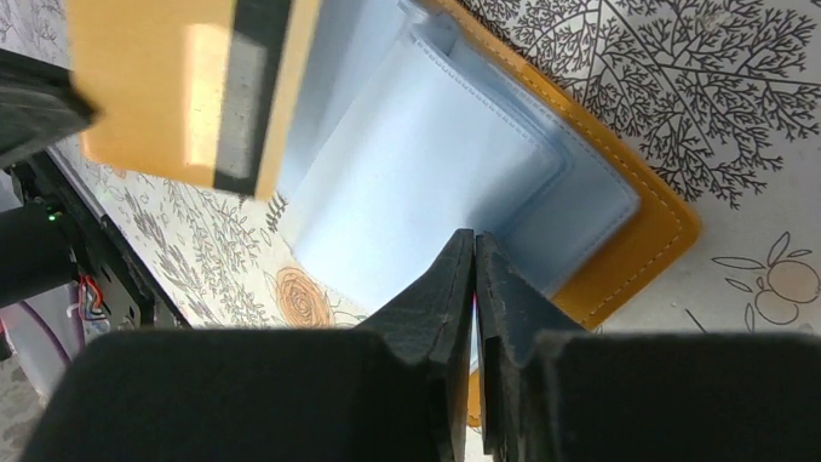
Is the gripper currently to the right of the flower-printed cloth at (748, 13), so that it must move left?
No.

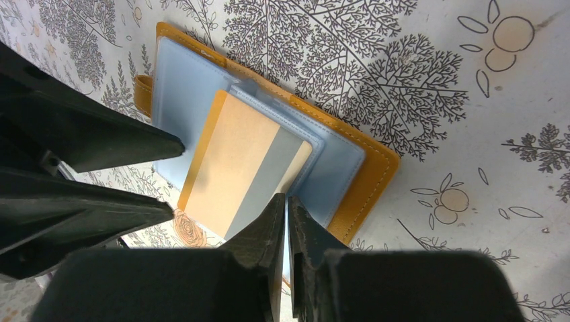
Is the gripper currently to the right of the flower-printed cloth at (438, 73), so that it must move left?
No.

